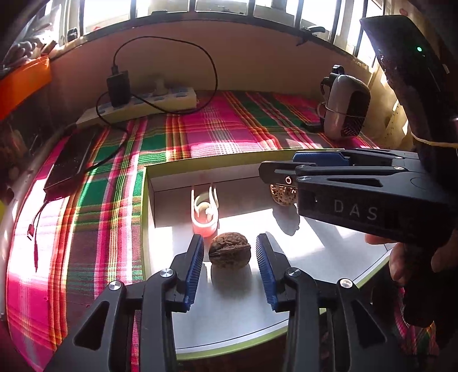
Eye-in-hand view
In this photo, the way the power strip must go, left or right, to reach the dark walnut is right.
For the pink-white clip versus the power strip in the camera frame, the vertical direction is down.
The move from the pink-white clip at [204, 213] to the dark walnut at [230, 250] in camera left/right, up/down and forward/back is 20 millimeters right, 23 millimeters down and 25 millimeters back.
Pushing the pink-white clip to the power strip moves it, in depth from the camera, farther
